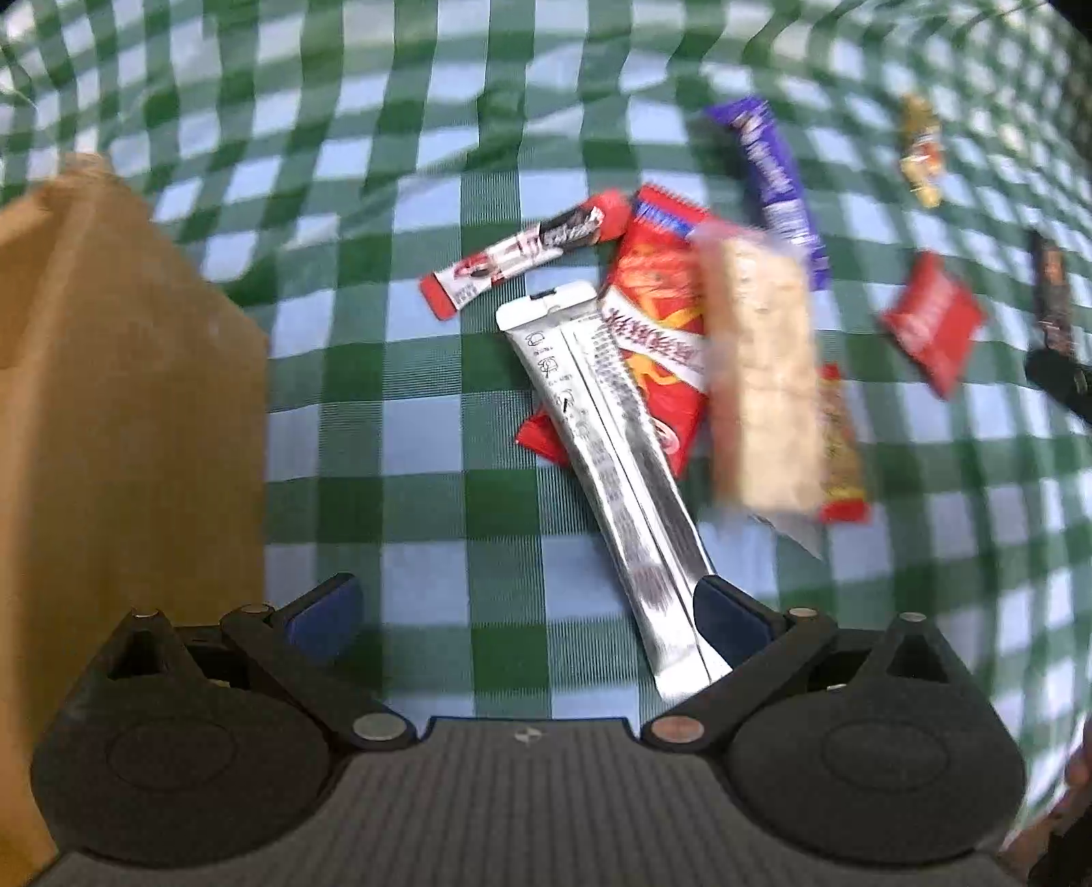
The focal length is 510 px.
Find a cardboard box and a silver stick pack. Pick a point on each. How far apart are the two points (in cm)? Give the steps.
Cardboard box: at (123, 424), depth: about 10.9 cm
Silver stick pack: at (613, 478), depth: about 17.8 cm
Difference across the image: about 14.5 cm
Depth difference = 17.8 - 10.9 = 6.9 cm
Straight-line distance = sqrt(difference across the image^2 + depth difference^2) = sqrt(14.5^2 + 6.9^2) = 16.1 cm
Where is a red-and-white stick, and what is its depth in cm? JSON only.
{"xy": [519, 256], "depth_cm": 21.3}
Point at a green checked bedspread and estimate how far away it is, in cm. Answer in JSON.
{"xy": [423, 424], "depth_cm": 20.0}
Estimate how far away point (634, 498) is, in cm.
17.7
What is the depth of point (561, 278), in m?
0.21
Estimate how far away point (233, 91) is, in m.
0.22
